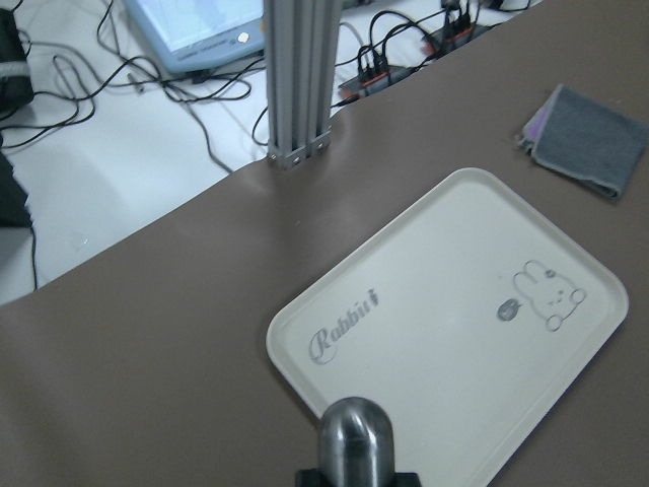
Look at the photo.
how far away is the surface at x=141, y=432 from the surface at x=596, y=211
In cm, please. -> The straight-line distance between the surface at x=596, y=211 and the surface at x=141, y=432 is 57.4 cm.
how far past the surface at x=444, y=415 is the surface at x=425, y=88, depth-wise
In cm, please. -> The camera's distance to the surface at x=425, y=88 is greater than its distance to the surface at x=444, y=415 by 27.0 cm.
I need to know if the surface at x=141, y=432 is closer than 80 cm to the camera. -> yes
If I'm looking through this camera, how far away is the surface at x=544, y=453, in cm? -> From the look of it, the surface at x=544, y=453 is 42.3 cm from the camera.
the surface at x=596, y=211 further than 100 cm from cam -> no
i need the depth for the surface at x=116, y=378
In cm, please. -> The surface at x=116, y=378 lies at roughly 43.2 cm from the camera.
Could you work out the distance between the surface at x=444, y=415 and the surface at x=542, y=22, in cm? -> The segment joining the surface at x=444, y=415 and the surface at x=542, y=22 has a length of 73.2 cm.
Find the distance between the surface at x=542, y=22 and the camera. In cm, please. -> The distance from the camera to the surface at x=542, y=22 is 83.2 cm.
